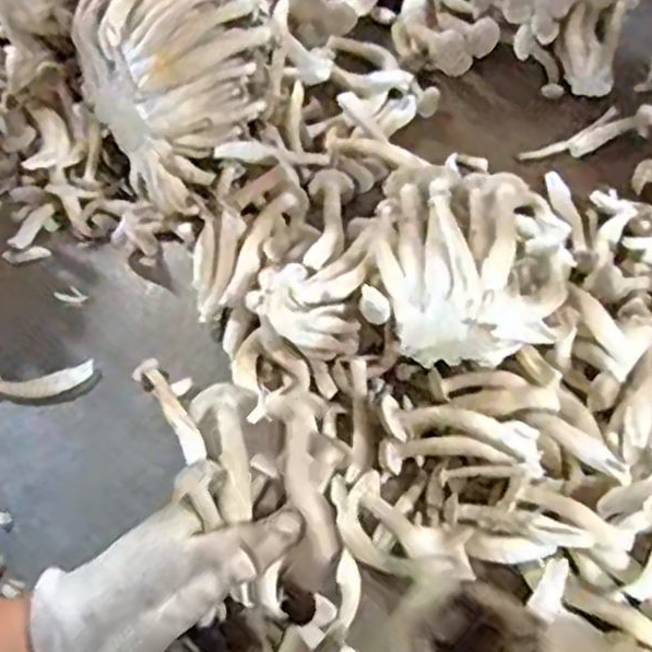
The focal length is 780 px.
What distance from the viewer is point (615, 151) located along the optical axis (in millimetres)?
719

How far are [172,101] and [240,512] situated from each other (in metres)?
0.310

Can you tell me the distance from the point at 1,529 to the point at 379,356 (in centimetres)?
30.3

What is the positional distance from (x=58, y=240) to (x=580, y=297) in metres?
0.429

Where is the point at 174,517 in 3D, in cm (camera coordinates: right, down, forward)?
(-7.8, 9.8, 40.6)

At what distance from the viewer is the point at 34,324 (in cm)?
62.4

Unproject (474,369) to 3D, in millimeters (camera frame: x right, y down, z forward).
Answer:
(107, 31, 571)

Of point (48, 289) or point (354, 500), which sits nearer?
point (354, 500)

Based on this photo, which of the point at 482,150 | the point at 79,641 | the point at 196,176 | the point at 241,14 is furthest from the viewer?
the point at 482,150

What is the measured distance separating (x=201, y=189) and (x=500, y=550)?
0.352 meters

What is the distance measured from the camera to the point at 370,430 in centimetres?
57.7

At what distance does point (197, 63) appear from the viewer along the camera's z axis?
1.825 ft

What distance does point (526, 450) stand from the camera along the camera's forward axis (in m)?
0.530

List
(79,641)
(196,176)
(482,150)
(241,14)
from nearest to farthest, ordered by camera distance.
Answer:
(79,641) < (241,14) < (196,176) < (482,150)

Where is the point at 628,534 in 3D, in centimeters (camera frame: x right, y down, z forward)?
(20.0, 13.7, 53.3)

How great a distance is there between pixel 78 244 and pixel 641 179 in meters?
0.481

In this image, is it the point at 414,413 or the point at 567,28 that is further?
the point at 567,28

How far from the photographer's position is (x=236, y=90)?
0.604 metres

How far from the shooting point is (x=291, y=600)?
16.86 inches

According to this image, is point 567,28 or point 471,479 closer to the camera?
point 471,479

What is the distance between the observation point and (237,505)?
0.418m

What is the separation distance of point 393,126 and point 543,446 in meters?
0.300

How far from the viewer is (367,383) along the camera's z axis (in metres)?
0.595
